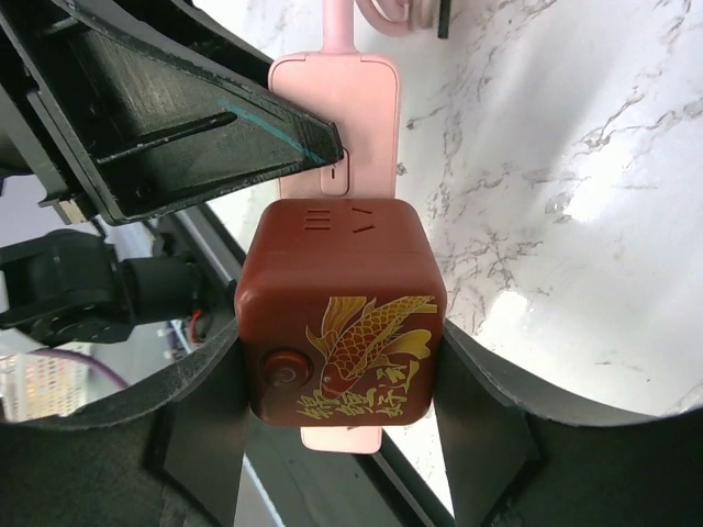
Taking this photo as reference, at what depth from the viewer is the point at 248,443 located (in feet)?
1.238

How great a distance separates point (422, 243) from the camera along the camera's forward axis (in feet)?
0.415

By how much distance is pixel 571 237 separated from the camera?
18.3 centimetres

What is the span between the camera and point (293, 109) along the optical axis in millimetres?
138

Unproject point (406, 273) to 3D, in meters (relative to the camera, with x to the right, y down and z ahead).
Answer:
(0.015, 0.002, 0.112)

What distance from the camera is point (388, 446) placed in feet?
0.889

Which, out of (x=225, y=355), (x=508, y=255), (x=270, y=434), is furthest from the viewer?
(x=270, y=434)

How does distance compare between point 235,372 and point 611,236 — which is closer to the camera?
point 235,372

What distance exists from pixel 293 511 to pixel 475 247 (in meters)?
0.258

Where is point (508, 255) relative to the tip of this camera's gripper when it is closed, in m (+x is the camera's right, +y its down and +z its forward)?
(0.077, -0.025, 0.055)

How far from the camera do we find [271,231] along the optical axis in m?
0.131

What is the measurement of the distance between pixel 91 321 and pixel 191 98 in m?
0.259

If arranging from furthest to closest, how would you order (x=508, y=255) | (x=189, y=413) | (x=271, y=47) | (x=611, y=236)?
(x=271, y=47) → (x=508, y=255) → (x=611, y=236) → (x=189, y=413)

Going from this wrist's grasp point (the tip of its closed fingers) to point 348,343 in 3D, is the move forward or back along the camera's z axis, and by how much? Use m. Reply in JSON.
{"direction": "back", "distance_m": 0.034}

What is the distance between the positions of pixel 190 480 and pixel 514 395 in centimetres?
6.4

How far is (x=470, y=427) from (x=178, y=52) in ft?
0.445

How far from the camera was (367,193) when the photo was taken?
6.18 inches

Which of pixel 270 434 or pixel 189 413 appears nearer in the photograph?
pixel 189 413

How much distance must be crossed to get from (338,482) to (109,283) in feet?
0.763

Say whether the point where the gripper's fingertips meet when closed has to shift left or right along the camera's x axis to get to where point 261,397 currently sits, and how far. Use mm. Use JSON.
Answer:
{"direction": "left", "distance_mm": 23}

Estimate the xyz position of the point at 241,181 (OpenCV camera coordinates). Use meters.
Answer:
(-0.038, -0.029, 0.151)

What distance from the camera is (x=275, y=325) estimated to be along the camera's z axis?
113 millimetres

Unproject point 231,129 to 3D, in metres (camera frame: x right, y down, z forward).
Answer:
(-0.039, -0.045, 0.142)

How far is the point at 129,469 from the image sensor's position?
0.060m

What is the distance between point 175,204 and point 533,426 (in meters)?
0.136

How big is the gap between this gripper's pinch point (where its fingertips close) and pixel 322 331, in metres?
0.036

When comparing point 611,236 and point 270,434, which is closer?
point 611,236
